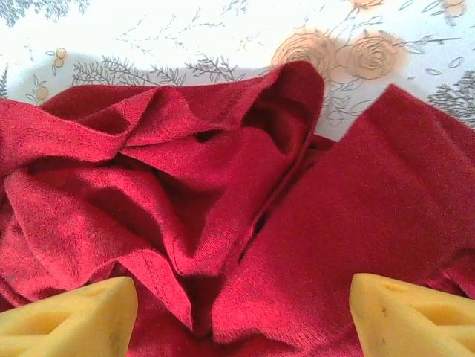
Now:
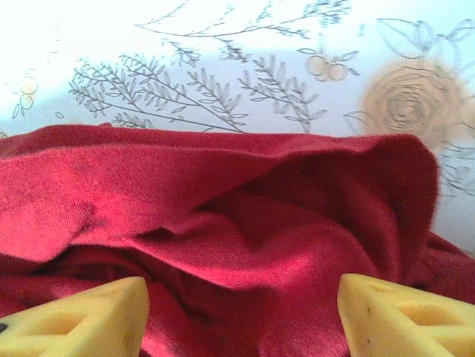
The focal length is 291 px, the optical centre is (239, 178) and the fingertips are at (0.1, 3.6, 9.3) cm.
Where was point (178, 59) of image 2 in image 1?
[142, 57]
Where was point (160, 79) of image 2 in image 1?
[131, 73]
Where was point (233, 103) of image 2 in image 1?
[182, 80]
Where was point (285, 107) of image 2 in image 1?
[217, 76]
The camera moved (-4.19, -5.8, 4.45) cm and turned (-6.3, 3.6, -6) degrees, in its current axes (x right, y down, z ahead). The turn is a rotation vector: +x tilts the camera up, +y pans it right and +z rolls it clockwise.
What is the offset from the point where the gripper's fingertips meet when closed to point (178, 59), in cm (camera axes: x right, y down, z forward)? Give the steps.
In image 1: (142, 57)
Lens distortion: small
Corrected for the turn = (142, 57) rotated by (6.3, -3.6, 6) degrees = (131, 3)
Parallax in y = 3 - 59 = -56 px
Pixels from centre = 3 - 178 = -175 px
Depth = (focal length * move down - pixels from centre * move ahead) / parallax = (291 * (-5.8) - (-175) * 4.45) / (-56) = (-1687.8 - (-778.75)) / (-56) = -909.05 / (-56) = 16.2 cm
Right of the camera = (x - centre x) * depth / focal length = (178 - 239) * 16.2 / 291 = -3.4 cm
Down from the camera = (y - centre y) * depth / focal length = (59 - 178) * 16.2 / 291 = -6.6 cm
Offset = (right, down, depth) - fingertips = (-3.4, -6.6, 16.2) - (0.1, 3.6, 9.3) = (-3.5, -10.2, 6.9) cm
Between the fingers? no
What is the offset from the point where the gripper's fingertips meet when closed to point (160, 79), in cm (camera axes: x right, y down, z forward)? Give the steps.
In image 1: (131, 73)
Lens distortion: small
Corrected for the turn = (131, 73) rotated by (6.3, -3.6, 6) degrees = (118, 19)
Parallax in y = 19 - 79 = -60 px
Pixels from centre = 19 - 178 = -159 px
Depth = (focal length * move down - pixels from centre * move ahead) / parallax = (291 * (-5.8) - (-159) * 4.45) / (-60) = (-1687.8 - (-707.55)) / (-60) = -980.25 / (-60) = 16.3 cm
Right of the camera = (x - centre x) * depth / focal length = (160 - 239) * 16.3 / 291 = -4.4 cm
Down from the camera = (y - centre y) * depth / focal length = (79 - 178) * 16.3 / 291 = -5.5 cm
Offset = (right, down, depth) - fingertips = (-4.4, -5.5, 16.3) - (0.1, 3.6, 9.3) = (-4.5, -9.1, 7.0) cm
Between the fingers? no
